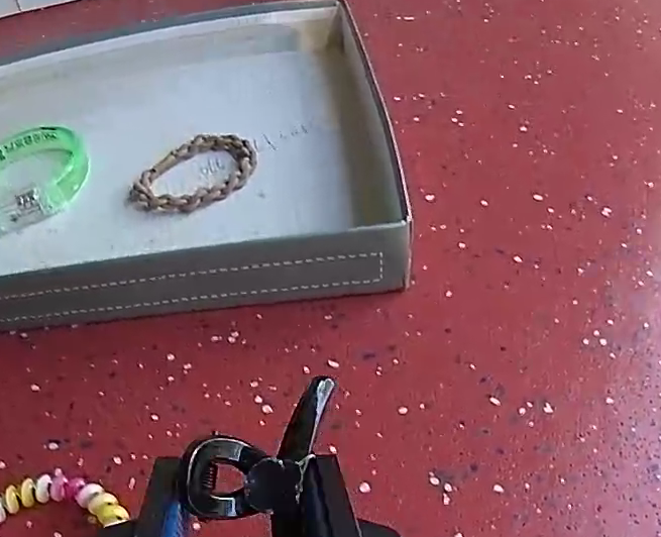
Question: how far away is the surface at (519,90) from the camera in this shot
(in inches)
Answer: about 13 in

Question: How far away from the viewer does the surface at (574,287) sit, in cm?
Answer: about 24 cm

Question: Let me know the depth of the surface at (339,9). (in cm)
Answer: about 36 cm

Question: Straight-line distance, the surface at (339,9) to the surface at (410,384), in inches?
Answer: about 10 in

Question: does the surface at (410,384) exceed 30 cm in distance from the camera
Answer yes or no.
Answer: no

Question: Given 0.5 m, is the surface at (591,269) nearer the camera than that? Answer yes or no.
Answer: yes

